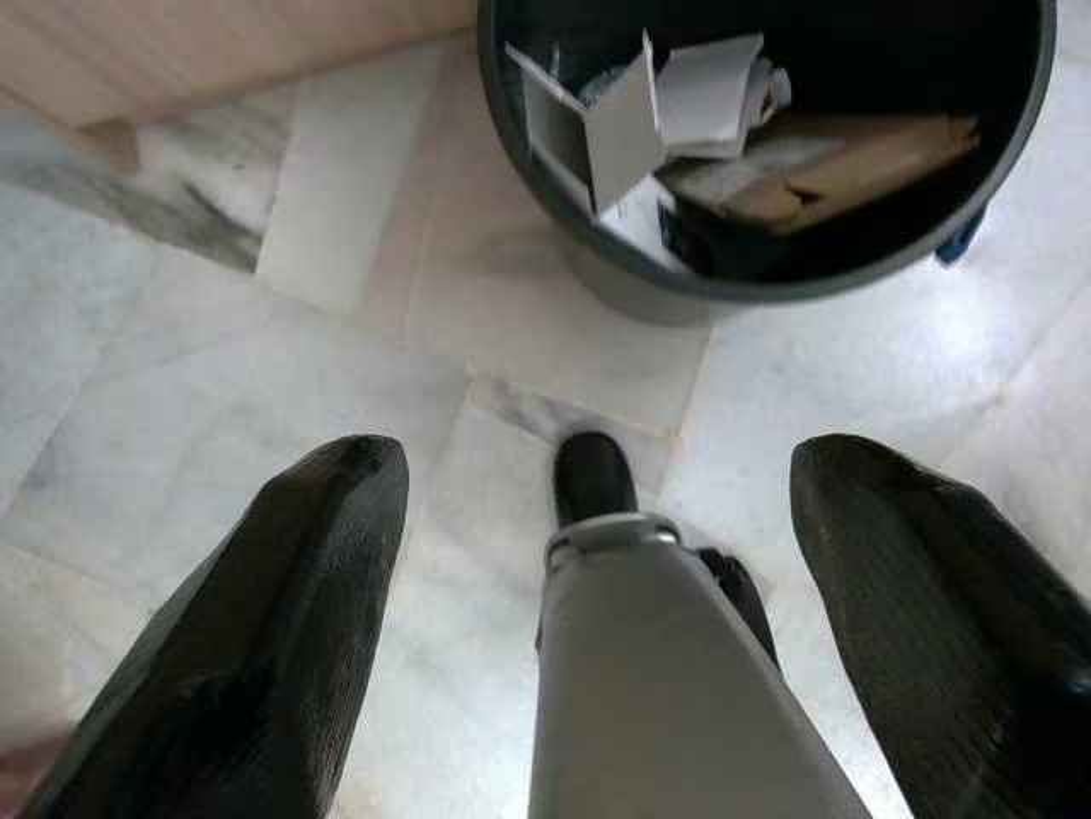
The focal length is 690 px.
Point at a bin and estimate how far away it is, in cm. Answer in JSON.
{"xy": [1001, 58], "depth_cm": 37.5}
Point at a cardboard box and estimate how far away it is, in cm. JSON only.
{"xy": [808, 169], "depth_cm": 43.7}
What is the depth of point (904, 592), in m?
0.073
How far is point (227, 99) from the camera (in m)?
0.618
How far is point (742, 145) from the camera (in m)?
0.498
